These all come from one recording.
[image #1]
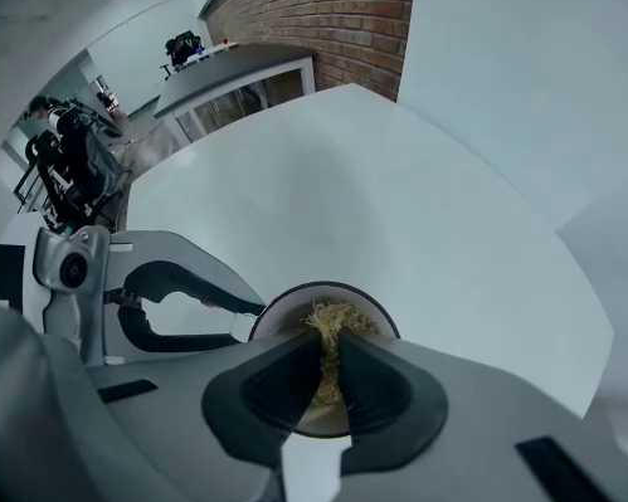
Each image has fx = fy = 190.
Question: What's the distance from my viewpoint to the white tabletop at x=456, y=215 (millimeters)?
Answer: about 212 mm

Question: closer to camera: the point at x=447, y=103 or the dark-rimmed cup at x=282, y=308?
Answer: the dark-rimmed cup at x=282, y=308

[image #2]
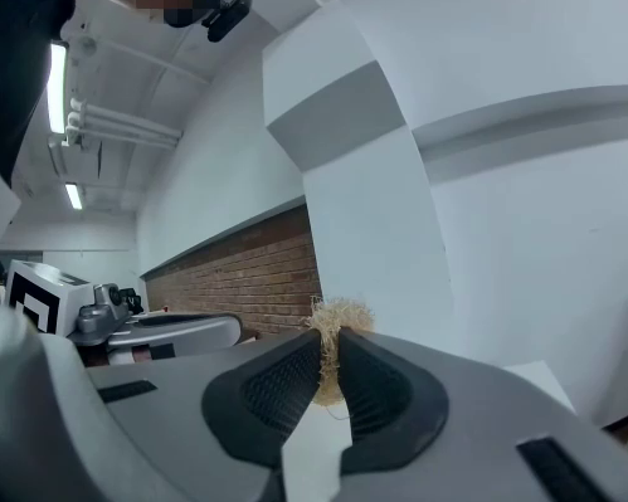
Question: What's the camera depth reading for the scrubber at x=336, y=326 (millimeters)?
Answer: about 113 mm

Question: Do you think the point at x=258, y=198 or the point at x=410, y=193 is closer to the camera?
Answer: the point at x=410, y=193

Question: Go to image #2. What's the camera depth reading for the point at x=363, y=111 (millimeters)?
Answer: about 457 mm

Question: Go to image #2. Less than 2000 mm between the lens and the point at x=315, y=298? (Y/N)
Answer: Y

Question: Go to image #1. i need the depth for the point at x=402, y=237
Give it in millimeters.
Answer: about 212 mm

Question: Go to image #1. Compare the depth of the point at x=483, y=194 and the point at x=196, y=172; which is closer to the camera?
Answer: the point at x=483, y=194

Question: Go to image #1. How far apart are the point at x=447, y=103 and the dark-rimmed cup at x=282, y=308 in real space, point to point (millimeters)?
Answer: about 421 mm

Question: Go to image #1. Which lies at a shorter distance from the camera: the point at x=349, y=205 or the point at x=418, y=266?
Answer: the point at x=418, y=266

